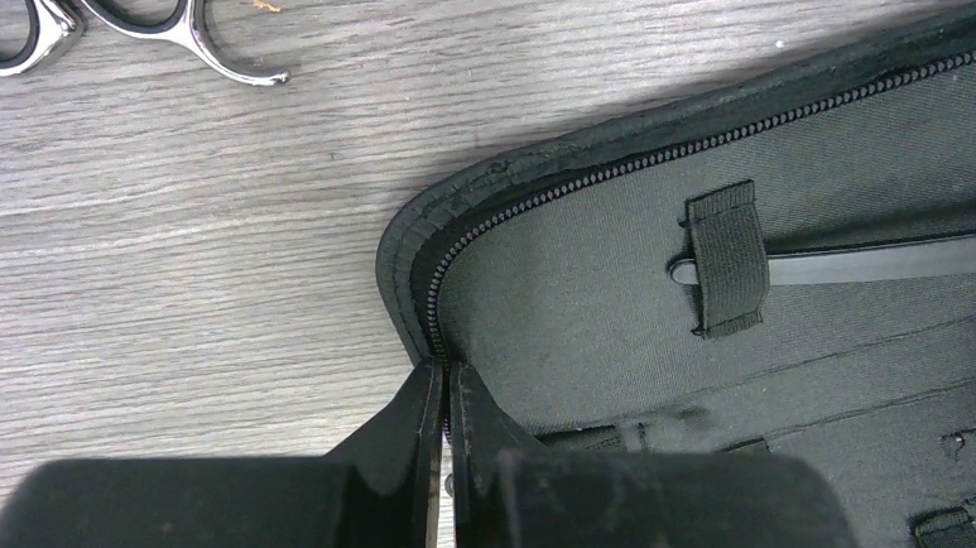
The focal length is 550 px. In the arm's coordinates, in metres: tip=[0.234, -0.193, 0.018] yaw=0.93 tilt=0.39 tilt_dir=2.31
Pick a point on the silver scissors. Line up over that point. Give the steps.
Silver scissors: at (57, 25)
Spot straight below the gripper: (440, 364)
Error right in the image ≈ -0.075 m
Error up in the image ≈ 0.084 m
Image right, in the arm's axes = (cos(yaw), sin(yaw)) = (cos(0.93), sin(0.93)) = (0.598, 0.802)
Image up, in the arm's axes = (-sin(yaw), cos(yaw)) = (-0.802, 0.598)
Move = error right * image right + error up * image up = -0.075 * (0.598, 0.802) + 0.084 * (-0.802, 0.598) = (-0.112, -0.010) m
Target = tip + move = (0.234, -0.193) + (-0.112, -0.010) = (0.122, -0.203) m
Distance to move = sqrt((-0.112)^2 + (-0.010)^2) = 0.112 m
Lined up before moving (within 0.02 m)? 0.112 >= 0.02, so no
